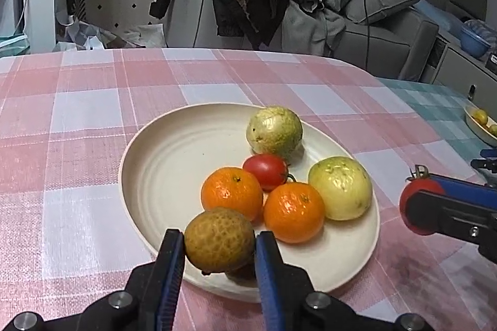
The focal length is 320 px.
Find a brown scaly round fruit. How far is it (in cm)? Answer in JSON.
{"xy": [220, 243], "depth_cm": 10.8}
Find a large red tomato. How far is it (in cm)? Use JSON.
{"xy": [425, 185], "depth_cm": 13.9}
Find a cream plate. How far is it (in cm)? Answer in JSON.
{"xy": [171, 169], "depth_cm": 24.6}
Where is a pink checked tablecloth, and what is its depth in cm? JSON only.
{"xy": [20, 195], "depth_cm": 20.4}
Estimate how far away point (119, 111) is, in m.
0.307
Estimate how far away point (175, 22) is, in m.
1.346
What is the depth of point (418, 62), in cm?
160.8
